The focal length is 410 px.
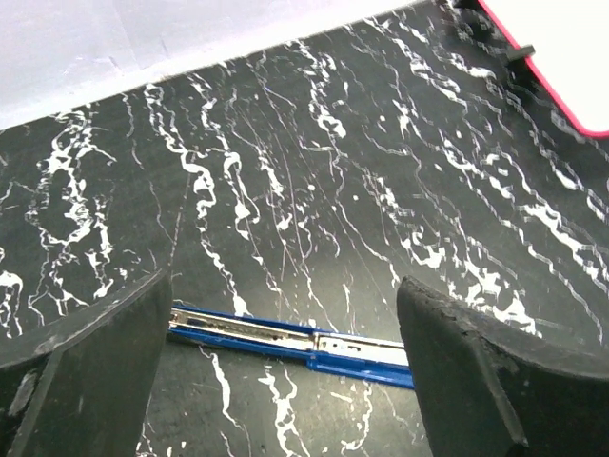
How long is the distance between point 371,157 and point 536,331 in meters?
0.24

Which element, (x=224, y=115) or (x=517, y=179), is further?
(x=224, y=115)

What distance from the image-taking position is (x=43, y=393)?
7.2cm

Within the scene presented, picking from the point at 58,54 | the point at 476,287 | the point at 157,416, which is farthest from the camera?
the point at 58,54

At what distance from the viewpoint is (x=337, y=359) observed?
1.086 ft

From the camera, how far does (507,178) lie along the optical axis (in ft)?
1.49

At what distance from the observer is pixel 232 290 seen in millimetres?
387

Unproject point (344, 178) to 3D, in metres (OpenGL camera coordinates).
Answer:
(0.044, 0.055, -0.458)

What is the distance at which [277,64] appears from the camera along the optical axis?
568 millimetres

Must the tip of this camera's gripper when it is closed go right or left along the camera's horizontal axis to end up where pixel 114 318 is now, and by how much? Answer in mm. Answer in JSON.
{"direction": "left", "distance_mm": 39}

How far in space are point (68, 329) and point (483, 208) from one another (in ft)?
1.38

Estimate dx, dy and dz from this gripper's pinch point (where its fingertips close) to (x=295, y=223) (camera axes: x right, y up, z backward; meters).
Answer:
(-0.001, 0.024, -0.279)

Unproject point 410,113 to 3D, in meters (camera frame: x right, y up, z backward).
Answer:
(0.130, 0.140, -0.510)

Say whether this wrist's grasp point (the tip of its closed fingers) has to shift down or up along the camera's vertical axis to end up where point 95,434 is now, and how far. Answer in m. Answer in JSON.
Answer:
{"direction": "down", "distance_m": 0.028}

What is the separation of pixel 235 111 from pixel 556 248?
388 mm

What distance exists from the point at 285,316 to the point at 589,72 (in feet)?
1.32

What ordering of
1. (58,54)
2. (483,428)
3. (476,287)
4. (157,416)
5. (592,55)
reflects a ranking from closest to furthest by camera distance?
1. (483,428)
2. (157,416)
3. (476,287)
4. (592,55)
5. (58,54)

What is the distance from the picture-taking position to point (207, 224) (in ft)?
1.41

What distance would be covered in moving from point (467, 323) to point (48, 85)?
1.965ft

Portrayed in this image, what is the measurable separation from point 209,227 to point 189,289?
72 mm

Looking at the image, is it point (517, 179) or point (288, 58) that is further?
point (288, 58)

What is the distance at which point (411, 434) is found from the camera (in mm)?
321

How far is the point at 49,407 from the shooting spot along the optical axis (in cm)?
7.4

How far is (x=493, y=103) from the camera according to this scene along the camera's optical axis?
51.6 cm

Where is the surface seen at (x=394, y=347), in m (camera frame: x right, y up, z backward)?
(0.072, -0.096, -0.331)

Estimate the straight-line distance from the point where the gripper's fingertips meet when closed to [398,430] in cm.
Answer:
23.6

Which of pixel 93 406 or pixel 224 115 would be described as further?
pixel 224 115
